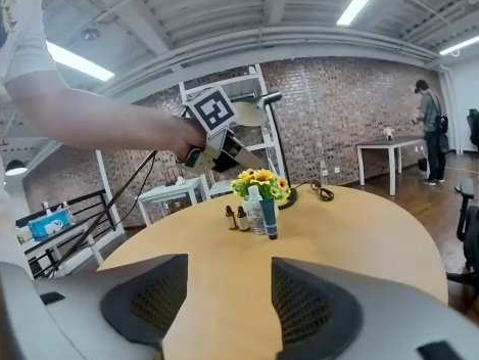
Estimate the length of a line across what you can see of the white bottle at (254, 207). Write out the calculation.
True size ≈ 14.2 cm
Edge pixels: (251, 186), (259, 234)
Size in pixels = √((259 - 251)² + (234 - 186)²) = 49 px
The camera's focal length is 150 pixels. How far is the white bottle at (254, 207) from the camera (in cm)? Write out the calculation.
Distance = focal length · true size / size in pixels = 150 · 14.2 / 49 = 43.5 cm
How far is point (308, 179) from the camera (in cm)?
243.0
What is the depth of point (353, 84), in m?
2.075
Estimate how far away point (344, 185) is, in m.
2.385
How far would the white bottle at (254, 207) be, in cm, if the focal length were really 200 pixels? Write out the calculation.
Distance = focal length · true size / size in pixels = 200 · 14.2 / 49 = 58.0 cm
